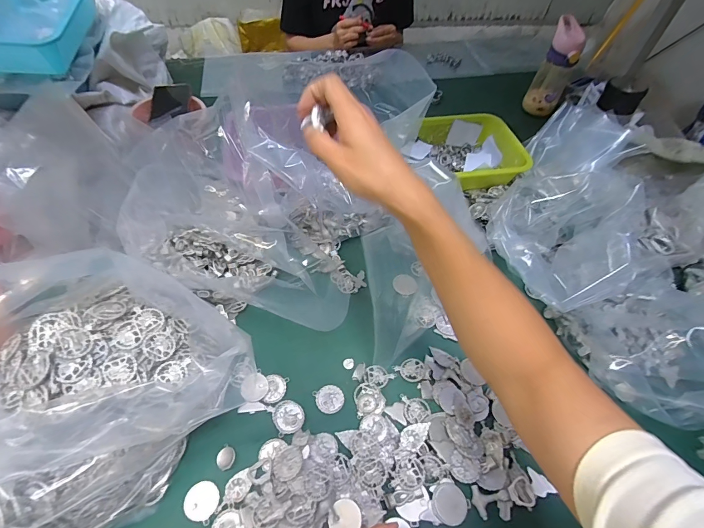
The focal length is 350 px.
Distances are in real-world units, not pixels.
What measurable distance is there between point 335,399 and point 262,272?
0.227 metres

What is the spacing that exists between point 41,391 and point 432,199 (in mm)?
426

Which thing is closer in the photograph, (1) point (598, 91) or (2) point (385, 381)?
(2) point (385, 381)

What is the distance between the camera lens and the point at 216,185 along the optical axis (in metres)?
0.616

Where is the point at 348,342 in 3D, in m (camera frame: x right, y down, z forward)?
(-0.006, 0.118, 0.529)

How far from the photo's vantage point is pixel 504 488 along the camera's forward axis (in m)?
0.408

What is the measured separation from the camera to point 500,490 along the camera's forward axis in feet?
1.339

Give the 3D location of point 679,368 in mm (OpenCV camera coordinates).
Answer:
(478, 152, 513)

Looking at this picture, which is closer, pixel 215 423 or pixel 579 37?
pixel 215 423

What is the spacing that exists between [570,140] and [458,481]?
671 millimetres

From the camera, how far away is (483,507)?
0.401m

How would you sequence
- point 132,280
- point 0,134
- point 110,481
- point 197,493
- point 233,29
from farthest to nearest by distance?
point 233,29 → point 0,134 → point 132,280 → point 197,493 → point 110,481

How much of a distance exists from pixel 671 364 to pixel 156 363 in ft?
2.307

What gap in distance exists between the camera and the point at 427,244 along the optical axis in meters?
0.295

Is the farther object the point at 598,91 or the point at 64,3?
the point at 598,91

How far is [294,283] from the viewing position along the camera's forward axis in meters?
0.532

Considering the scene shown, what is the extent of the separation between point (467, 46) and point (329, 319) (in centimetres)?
106.3

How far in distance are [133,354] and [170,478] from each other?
152mm

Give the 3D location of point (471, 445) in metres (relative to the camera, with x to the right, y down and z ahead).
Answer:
(0.148, 0.227, 0.436)

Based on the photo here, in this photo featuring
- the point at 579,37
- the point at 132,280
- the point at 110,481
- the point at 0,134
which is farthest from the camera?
the point at 579,37

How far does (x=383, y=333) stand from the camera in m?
0.535

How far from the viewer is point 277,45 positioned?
56.20 inches

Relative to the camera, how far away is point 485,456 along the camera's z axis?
43.4 cm
